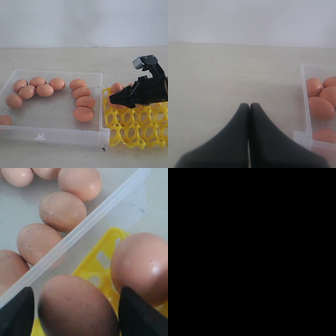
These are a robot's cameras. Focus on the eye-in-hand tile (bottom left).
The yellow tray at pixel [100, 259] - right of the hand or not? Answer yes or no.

yes

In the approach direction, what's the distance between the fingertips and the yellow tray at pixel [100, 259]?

About 5.7 cm.

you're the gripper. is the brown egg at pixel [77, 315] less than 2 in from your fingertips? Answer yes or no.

yes

